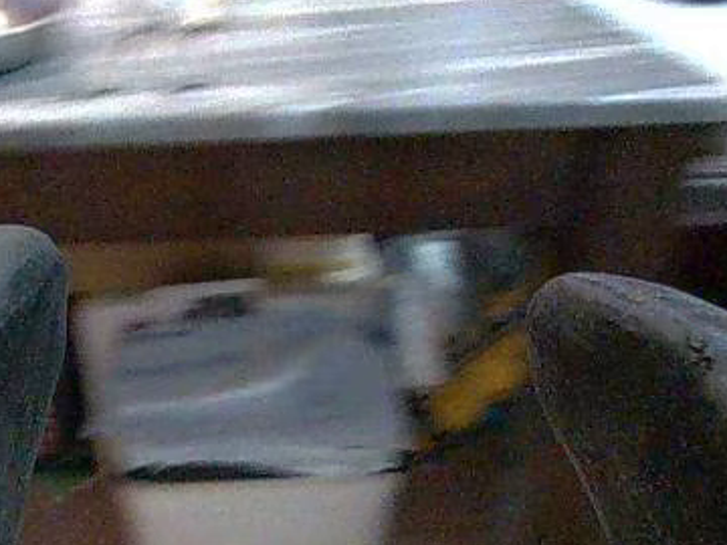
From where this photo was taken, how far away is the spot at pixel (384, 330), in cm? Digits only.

102.9

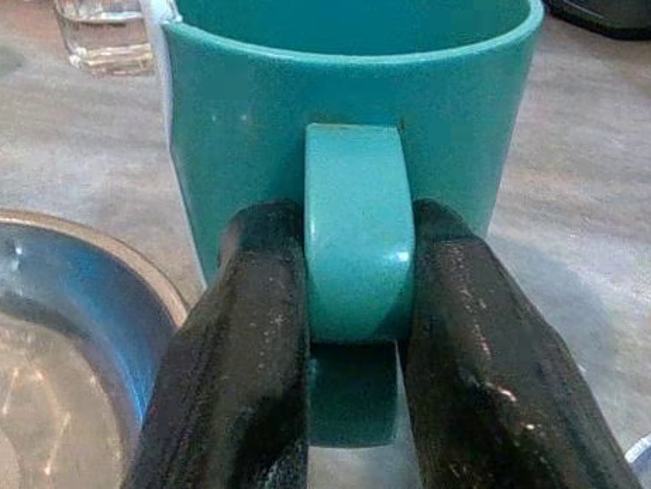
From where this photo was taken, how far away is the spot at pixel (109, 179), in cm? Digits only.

23.8

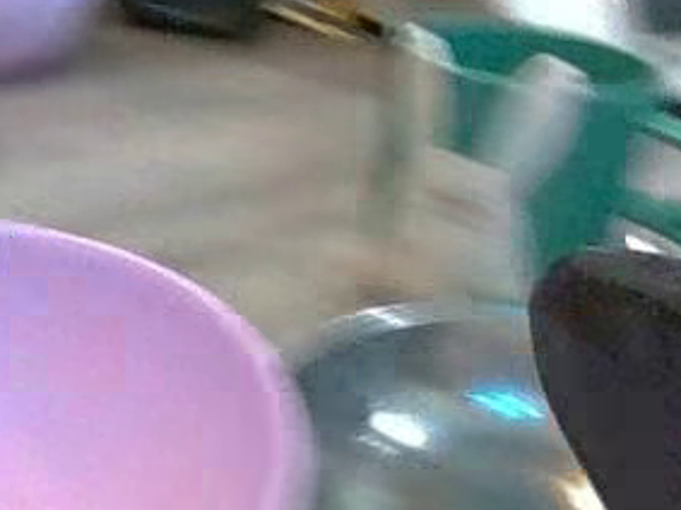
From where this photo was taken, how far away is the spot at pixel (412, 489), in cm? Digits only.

22.8

